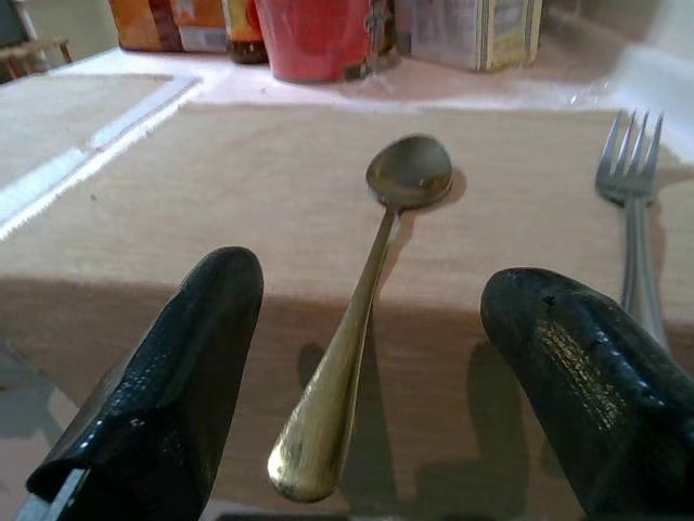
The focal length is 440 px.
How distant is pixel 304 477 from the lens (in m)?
0.094

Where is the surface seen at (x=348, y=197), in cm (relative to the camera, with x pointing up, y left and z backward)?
(2.9, -0.1, -21.7)

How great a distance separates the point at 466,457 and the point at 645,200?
146 millimetres

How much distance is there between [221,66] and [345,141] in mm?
289

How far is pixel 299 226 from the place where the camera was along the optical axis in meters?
0.196

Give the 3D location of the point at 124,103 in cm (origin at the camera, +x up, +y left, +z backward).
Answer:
(12.9, 18.9, -36.8)

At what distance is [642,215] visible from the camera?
18.7 cm

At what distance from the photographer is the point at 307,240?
18.6 centimetres

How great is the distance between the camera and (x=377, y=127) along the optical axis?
0.987 ft

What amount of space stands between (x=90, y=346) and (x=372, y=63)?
13.97 inches

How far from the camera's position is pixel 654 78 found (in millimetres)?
313

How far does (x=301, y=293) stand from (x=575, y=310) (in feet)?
0.337

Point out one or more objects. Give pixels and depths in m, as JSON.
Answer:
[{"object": "gold-toned spoon", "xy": [408, 172], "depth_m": 0.218}, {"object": "silver fork", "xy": [635, 217], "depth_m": 0.185}]

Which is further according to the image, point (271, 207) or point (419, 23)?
point (419, 23)

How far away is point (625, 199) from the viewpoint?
203 millimetres

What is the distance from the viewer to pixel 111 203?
0.219m

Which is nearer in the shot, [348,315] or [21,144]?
[348,315]

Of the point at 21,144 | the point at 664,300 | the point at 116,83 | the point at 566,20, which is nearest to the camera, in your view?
the point at 664,300
